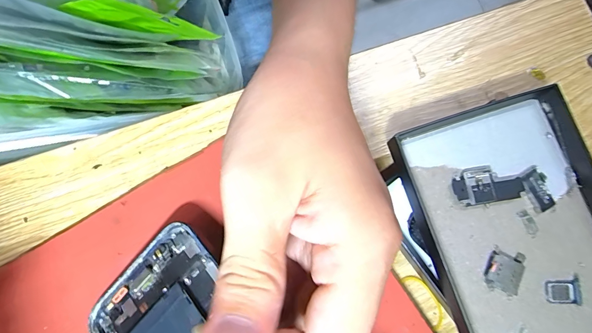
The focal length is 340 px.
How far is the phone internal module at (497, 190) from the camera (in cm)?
18.1
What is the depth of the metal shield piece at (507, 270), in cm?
17.4
